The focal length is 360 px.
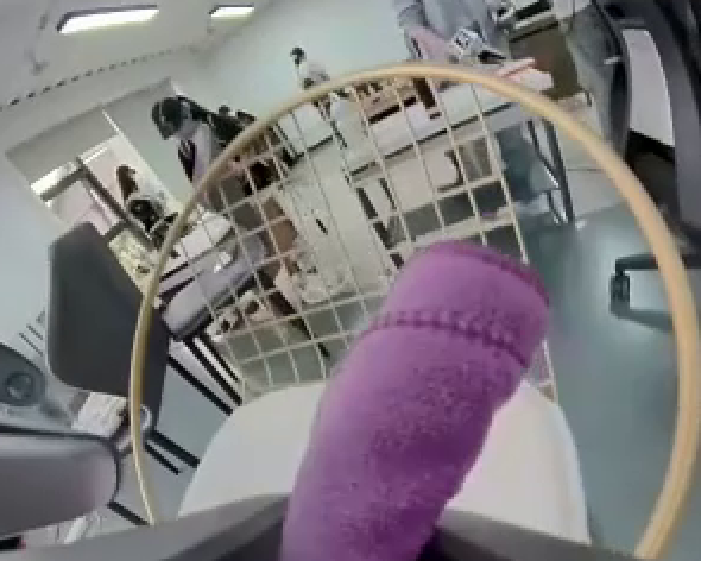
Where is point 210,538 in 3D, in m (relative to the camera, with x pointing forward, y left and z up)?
(0.064, 0.031, -0.057)

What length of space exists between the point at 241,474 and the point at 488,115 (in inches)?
43.45

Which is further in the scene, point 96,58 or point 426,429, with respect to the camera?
point 96,58

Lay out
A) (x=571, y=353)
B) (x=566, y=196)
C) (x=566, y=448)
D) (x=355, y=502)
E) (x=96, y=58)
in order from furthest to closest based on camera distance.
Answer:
(x=96, y=58), (x=566, y=196), (x=571, y=353), (x=566, y=448), (x=355, y=502)

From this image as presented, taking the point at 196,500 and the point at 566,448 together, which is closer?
the point at 566,448

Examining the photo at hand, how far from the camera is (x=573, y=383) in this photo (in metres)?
0.70

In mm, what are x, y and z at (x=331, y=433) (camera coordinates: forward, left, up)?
(70, 4, -32)

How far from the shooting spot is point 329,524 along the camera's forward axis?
0.06 m

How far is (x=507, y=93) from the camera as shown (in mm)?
231

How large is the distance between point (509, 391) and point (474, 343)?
0.01 metres

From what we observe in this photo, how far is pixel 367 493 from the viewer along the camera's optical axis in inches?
2.49

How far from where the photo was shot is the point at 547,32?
222.1cm

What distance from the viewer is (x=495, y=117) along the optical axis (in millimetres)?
1008

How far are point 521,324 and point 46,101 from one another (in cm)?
535.1

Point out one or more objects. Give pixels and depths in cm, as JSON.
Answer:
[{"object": "cloth", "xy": [405, 436], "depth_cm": 6.5}]

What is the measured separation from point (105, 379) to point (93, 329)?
0.10m

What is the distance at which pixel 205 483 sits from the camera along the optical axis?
349 mm

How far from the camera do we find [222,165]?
401mm
